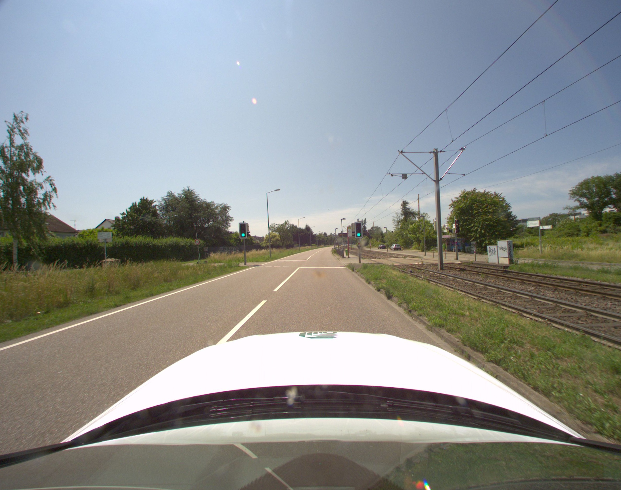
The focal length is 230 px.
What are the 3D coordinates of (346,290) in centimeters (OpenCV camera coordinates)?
(105, 155, 770)

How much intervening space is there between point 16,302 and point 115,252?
2355cm

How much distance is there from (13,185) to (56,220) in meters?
3.55

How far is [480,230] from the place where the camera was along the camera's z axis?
27.0 metres

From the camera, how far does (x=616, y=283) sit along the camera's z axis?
824 centimetres

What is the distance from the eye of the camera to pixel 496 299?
20.7 ft

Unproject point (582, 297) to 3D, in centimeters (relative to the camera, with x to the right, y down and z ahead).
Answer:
(750, 149, 652)

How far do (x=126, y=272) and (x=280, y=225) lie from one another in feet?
228

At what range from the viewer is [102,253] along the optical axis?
23.8 meters

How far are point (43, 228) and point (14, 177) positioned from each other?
12.6 ft

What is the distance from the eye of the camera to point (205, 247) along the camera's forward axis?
121 ft

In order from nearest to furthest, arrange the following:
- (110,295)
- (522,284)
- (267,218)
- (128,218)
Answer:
(110,295) → (522,284) → (267,218) → (128,218)

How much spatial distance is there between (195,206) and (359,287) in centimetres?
3906

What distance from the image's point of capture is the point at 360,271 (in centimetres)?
1192

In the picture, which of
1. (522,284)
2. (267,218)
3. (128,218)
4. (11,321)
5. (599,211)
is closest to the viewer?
(11,321)

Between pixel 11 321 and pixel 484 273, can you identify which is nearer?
pixel 11 321

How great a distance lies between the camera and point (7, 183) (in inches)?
638

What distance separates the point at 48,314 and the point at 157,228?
36137mm

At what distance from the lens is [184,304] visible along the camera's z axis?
6373 millimetres

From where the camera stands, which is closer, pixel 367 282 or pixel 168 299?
pixel 168 299

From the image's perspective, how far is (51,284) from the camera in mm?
6443

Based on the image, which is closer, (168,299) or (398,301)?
(398,301)

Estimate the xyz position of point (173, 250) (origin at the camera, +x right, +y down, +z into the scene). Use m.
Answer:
(-17.81, 0.90, 29.25)
